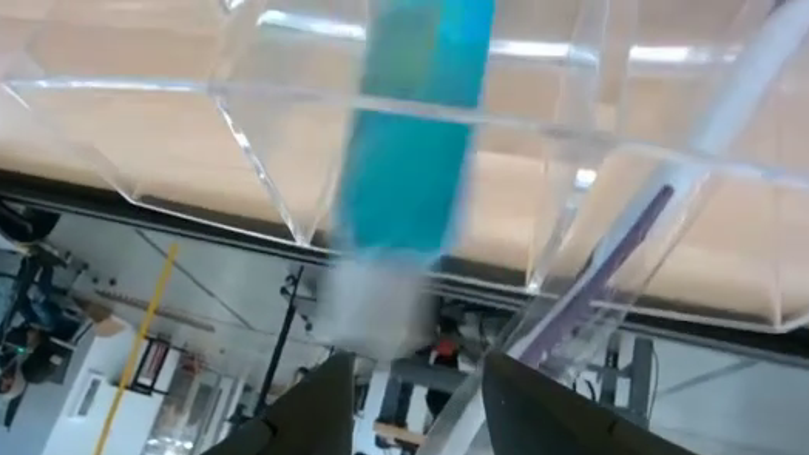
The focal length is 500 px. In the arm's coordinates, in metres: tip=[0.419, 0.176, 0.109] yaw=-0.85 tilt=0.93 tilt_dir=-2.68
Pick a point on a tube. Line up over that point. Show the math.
Tube: at (416, 139)
Going straight down, the gripper lands at: (460, 228)
Offset right in the image ≈ -0.017 m
Offset up in the image ≈ 0.005 m
Image right, in the arm's axes = (cos(yaw), sin(yaw)) = (cos(-0.85), sin(-0.85)) = (0.660, -0.751)
Image up, in the arm's axes = (-sin(yaw), cos(yaw)) = (0.751, 0.660)
Move = offset right × image right + offset up × image up = -0.017 × (0.660, -0.751) + 0.005 × (0.751, 0.660) = (-0.007, 0.016) m
Target = tip + move = (0.419, 0.176) + (-0.007, 0.016) = (0.412, 0.192) m
Distance to move = √((-0.007)² + 0.016²) = 0.017 m
Lined up to begin with (within 0.02 m)? 0.017 < 0.02, so yes
